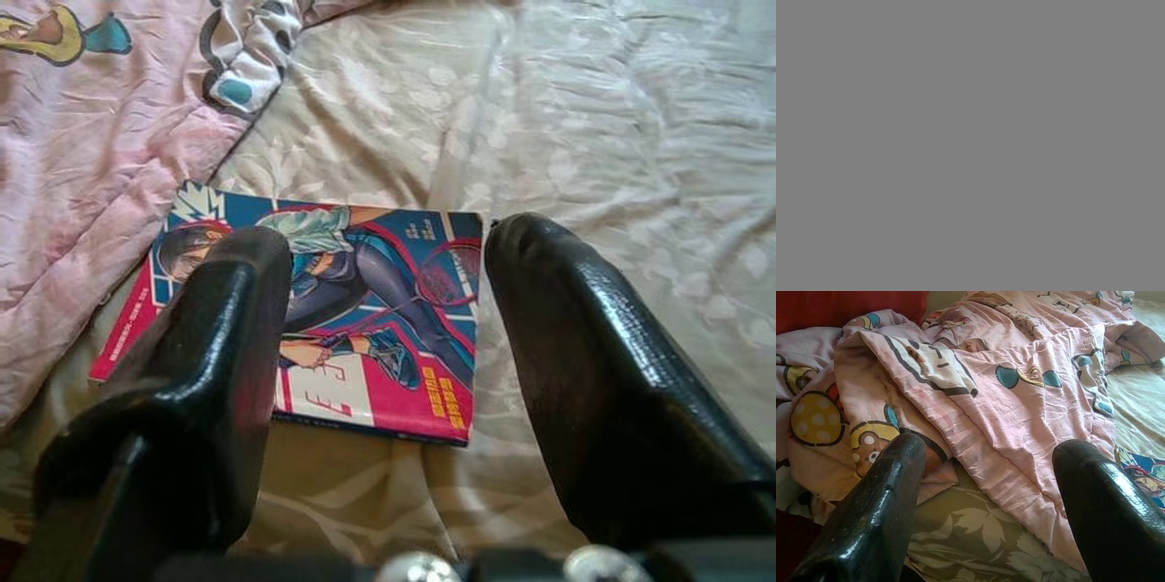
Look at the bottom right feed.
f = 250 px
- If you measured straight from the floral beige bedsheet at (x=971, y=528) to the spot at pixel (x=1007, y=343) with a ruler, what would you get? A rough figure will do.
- roughly 18 in
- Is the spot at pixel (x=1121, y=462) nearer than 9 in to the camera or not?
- no
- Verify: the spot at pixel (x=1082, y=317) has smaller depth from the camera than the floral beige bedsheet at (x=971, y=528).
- no
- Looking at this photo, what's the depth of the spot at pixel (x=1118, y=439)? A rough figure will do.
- It's roughly 18 in from the lens.
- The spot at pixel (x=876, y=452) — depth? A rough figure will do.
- 10 in or so.
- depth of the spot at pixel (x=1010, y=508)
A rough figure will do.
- That's 13 in.
